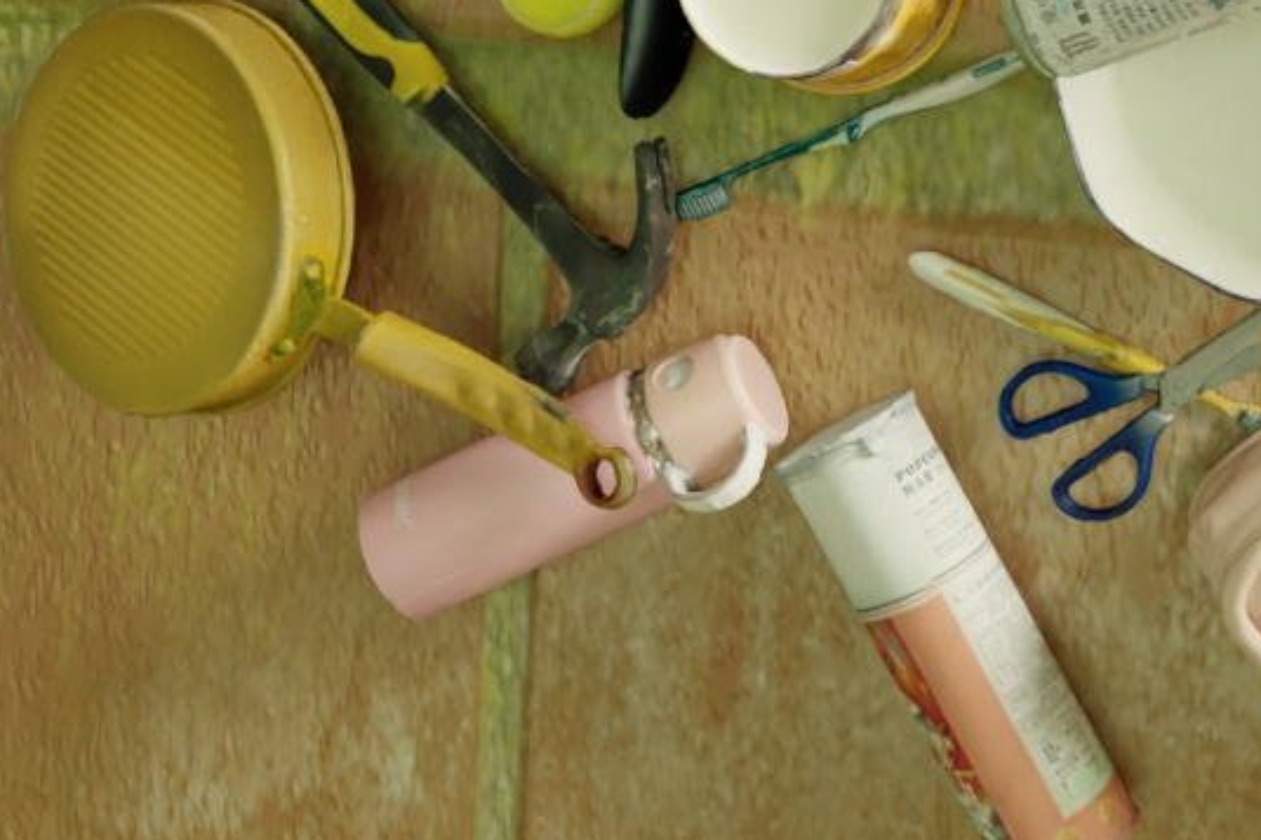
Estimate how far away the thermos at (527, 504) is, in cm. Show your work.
Opposite edges: (365, 561), (784, 396)
Actual span across the line of sight ≈ 20.5 cm
Span in pixels = √((784 − 365)² + (561 − 396)²) = 450 px
Focal length ≈ 2160 px
Depth = focal length × actual span / span in pixels = 2160 × 20.5 / 450 = 98.4 cm
